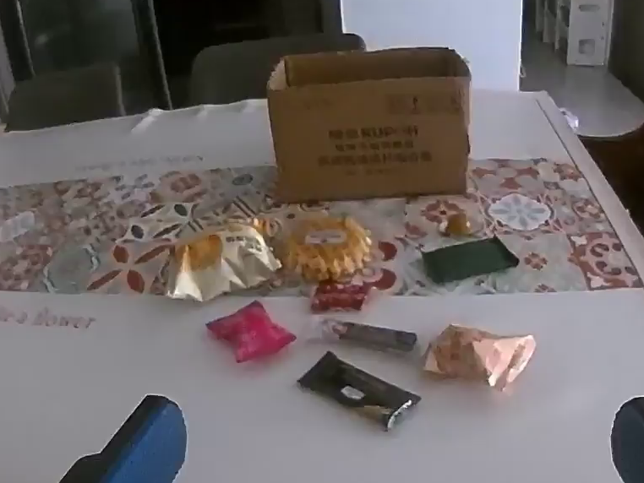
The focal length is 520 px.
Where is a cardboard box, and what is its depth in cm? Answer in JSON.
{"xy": [379, 122], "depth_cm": 57.8}
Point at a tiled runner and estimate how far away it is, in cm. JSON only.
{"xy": [84, 233], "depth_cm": 61.0}
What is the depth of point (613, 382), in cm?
39.1
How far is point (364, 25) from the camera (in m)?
1.599
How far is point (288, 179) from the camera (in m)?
0.615
